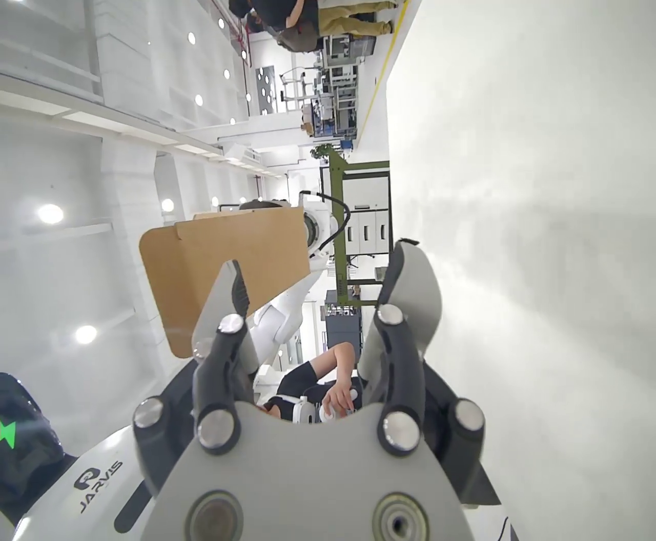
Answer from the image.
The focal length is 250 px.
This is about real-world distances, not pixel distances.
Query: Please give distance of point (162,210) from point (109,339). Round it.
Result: About 238 centimetres
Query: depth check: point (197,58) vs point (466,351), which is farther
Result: Point (197,58)
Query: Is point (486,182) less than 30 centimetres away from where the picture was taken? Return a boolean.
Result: True
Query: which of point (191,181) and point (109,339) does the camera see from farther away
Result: Point (191,181)
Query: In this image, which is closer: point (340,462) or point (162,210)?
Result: Point (340,462)
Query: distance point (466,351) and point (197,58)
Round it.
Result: About 669 centimetres
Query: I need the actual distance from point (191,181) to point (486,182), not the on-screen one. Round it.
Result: About 561 centimetres
